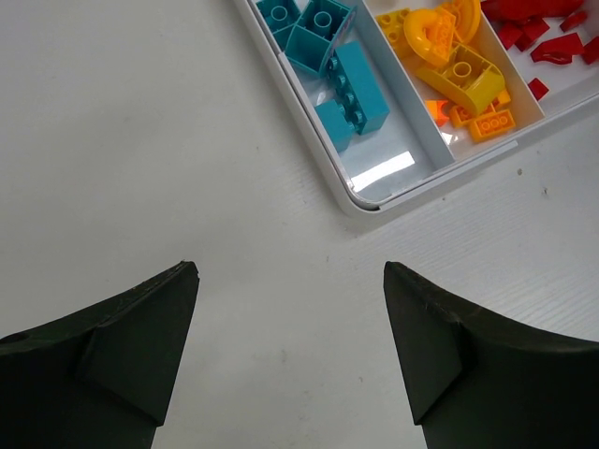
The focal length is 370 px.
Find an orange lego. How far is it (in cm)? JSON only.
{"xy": [491, 125], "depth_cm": 29.3}
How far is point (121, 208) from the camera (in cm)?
30.4
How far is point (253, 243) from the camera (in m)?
0.301
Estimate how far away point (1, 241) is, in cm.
30.0
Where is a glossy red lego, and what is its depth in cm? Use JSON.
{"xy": [537, 88], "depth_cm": 30.1}
